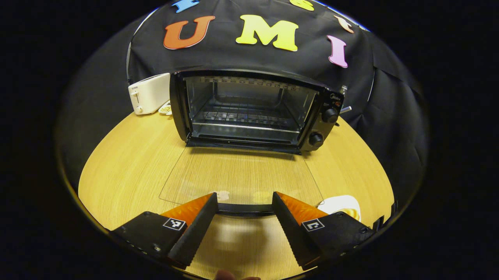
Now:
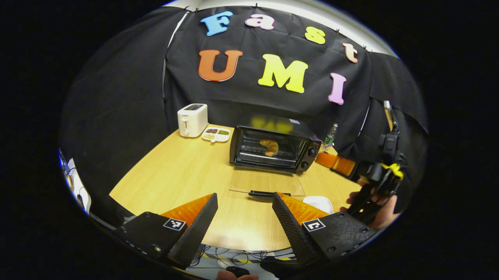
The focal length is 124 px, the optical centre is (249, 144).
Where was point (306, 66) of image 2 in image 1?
[296, 26]
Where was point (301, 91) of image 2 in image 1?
[294, 49]
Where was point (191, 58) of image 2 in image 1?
[157, 34]
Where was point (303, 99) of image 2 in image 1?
[297, 58]
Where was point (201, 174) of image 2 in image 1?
[141, 166]
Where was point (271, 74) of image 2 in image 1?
[253, 32]
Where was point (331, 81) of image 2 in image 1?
[329, 43]
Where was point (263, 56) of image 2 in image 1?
[241, 16]
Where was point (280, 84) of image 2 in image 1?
[265, 42]
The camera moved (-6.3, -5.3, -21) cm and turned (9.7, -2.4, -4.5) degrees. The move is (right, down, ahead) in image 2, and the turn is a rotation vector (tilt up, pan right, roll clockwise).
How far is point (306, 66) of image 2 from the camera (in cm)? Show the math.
Same point in image 1: (296, 26)
Lens distortion: too large to triangulate
Estimated depth: about 62.5 cm
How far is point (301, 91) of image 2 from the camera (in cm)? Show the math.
Same point in image 1: (294, 49)
Lens distortion: too large to triangulate
Estimated depth: about 71.6 cm
